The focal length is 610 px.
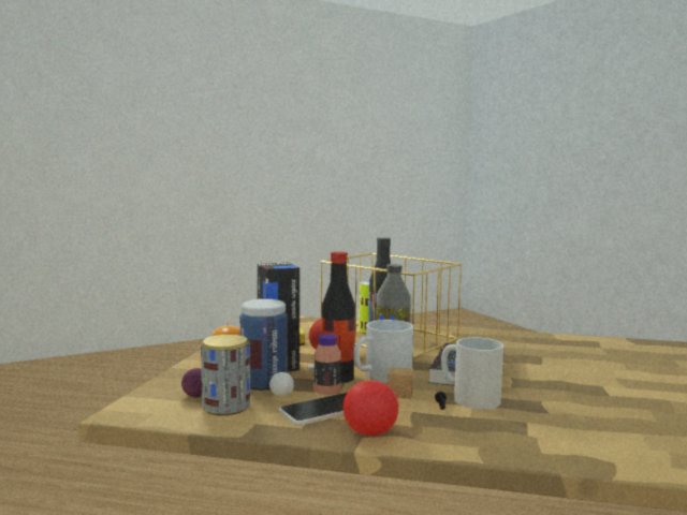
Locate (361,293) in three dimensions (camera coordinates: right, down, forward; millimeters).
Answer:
(41, 84, 1401)

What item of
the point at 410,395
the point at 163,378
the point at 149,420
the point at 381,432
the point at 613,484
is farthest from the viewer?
the point at 163,378

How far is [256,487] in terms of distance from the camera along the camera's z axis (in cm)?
240.8

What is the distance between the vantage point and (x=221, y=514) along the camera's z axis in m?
2.22

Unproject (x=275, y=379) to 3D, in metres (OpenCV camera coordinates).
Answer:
(-0.112, 0.202, 1.006)

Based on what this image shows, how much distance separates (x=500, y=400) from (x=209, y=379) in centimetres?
46.8

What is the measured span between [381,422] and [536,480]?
214mm

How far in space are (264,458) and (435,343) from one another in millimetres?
582

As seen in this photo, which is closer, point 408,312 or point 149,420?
point 149,420

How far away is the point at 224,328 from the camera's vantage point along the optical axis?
120.3 centimetres

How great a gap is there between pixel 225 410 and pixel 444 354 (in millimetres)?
373

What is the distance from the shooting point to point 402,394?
1011 mm

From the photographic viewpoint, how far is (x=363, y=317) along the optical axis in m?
1.40

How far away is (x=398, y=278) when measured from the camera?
116.7 centimetres

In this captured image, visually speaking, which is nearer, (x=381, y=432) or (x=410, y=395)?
(x=381, y=432)

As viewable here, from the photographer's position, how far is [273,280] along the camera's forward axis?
1.11 metres

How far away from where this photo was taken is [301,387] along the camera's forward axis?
1060 millimetres
